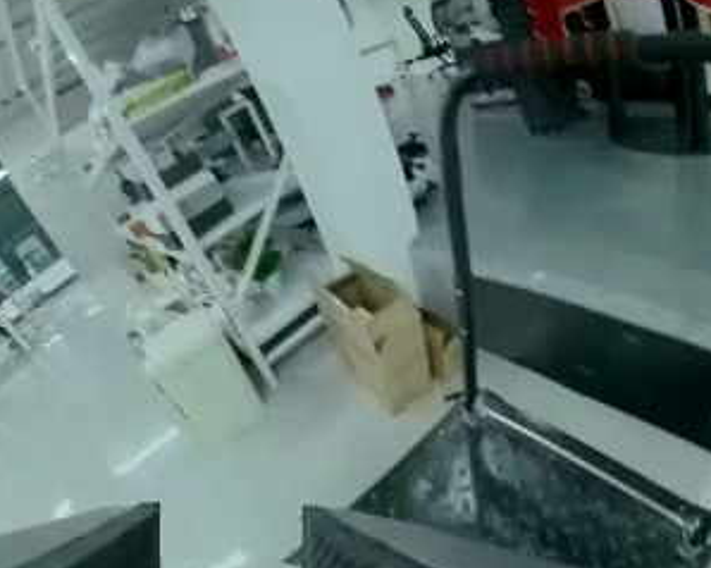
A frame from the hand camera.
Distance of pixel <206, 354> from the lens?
Approx. 1.039m
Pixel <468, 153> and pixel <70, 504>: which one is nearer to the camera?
Pixel <70, 504>
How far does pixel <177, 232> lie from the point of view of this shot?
Approx. 0.999m
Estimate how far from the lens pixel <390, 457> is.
Approx. 0.982m
